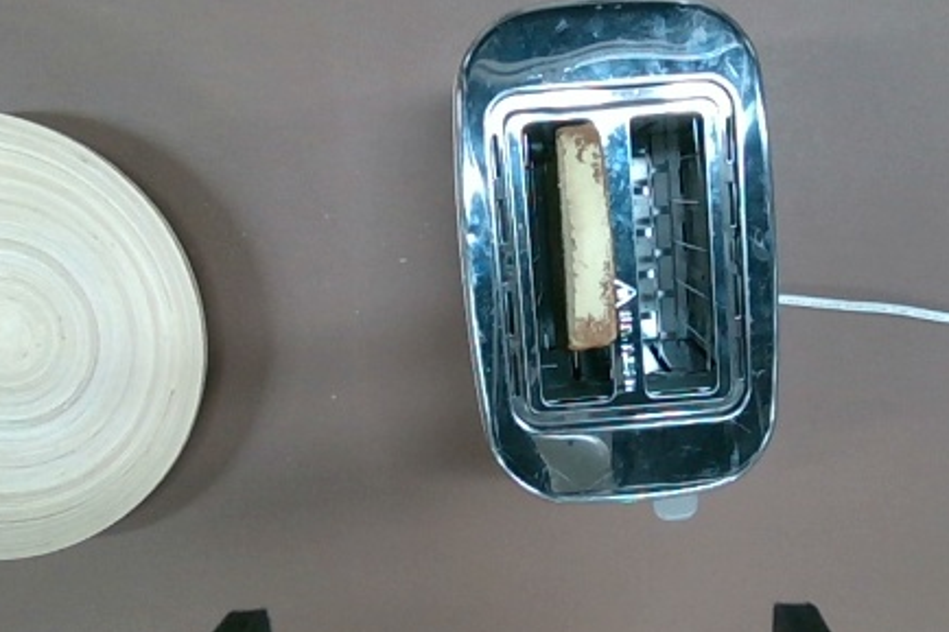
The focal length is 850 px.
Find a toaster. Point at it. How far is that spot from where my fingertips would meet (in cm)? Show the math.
Where the fingertips would meet: at (524, 622), depth ≈ 16.4 cm
Toaster: at (615, 246), depth ≈ 40.5 cm
Forward = object depth - fingertip depth = 40.5 - 16.4 = 24.1 cm
Right of the fingertips ≈ 2.8 cm
Down from the fingertips ≈ -9.2 cm
Distance = sqrt(forward^2 + right^2 + down^2) = sqrt(24.1^2 + 2.8^2 + (-9.2)^2) = 25.9 cm
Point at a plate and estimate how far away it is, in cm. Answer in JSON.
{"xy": [20, 333], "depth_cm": 58.1}
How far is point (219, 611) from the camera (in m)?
0.63
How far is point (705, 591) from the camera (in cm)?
63.6
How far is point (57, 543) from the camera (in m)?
0.58
